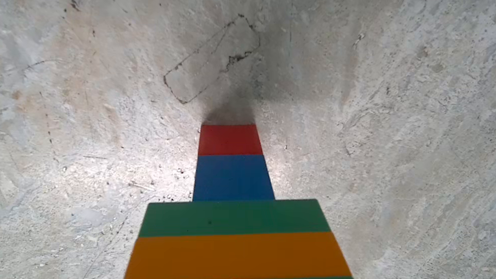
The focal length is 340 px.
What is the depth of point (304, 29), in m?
0.179
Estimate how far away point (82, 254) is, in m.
0.227
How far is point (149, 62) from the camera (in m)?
0.181
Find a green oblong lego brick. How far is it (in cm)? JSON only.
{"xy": [180, 219], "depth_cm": 11.6}
